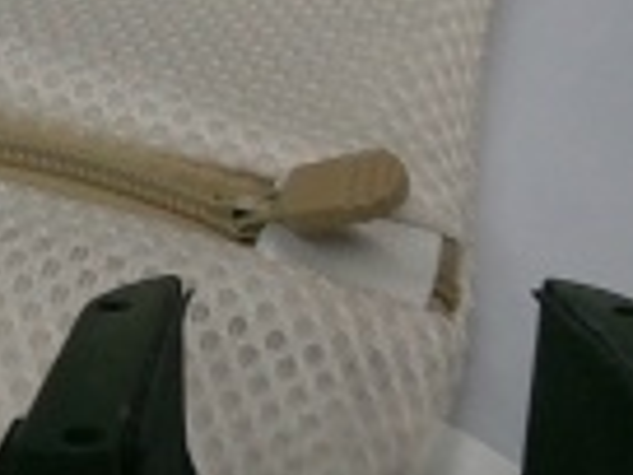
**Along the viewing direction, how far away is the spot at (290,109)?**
It's about 18.5 centimeters away.

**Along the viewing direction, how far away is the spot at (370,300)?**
It's about 14.5 centimeters away.

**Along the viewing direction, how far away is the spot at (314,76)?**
It's about 19.1 centimeters away.

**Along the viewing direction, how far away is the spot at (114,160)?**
It's about 17.7 centimeters away.

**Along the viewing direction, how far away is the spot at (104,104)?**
It's about 18.3 centimeters away.

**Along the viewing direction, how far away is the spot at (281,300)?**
It's about 14.2 centimeters away.

